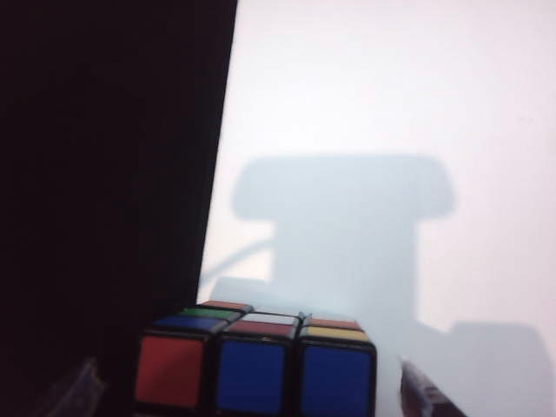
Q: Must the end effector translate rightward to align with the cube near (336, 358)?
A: yes
